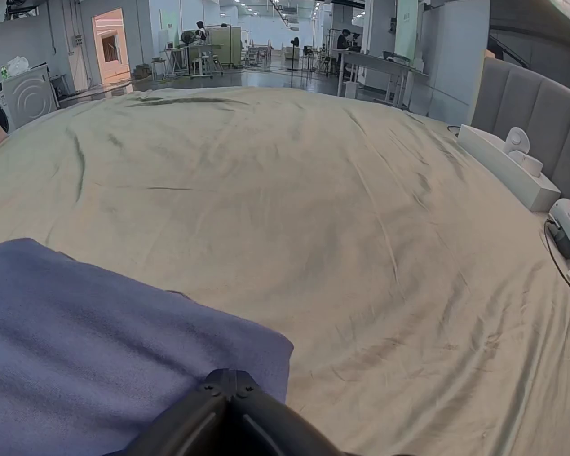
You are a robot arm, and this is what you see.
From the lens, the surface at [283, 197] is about 0.26 metres away.
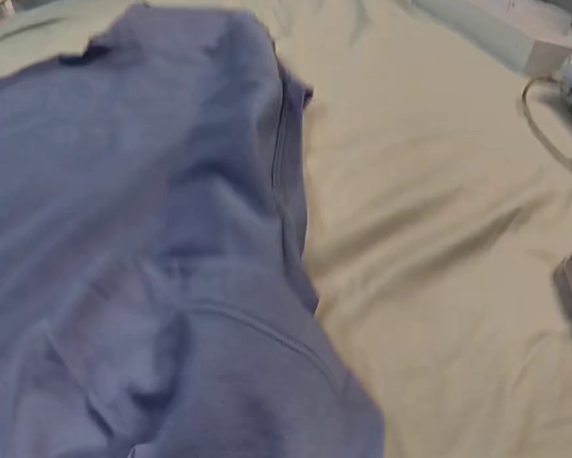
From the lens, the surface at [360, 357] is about 0.16 metres away.
